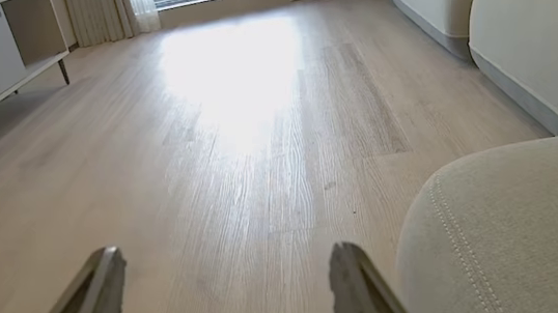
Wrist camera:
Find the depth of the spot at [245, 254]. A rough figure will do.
101cm
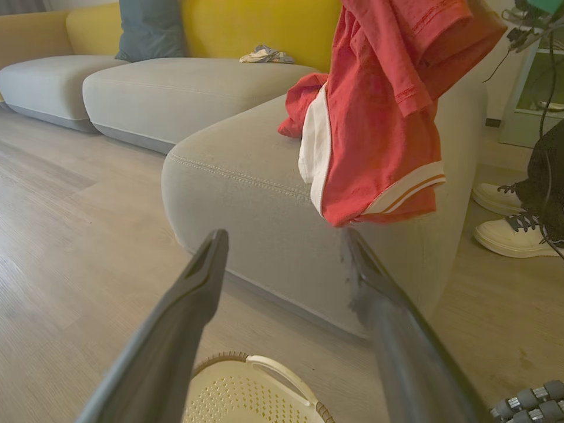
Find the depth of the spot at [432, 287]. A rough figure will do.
42cm
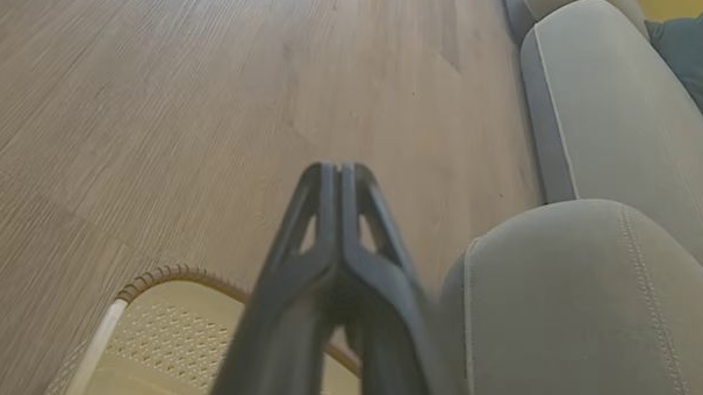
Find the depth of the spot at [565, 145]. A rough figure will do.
139cm
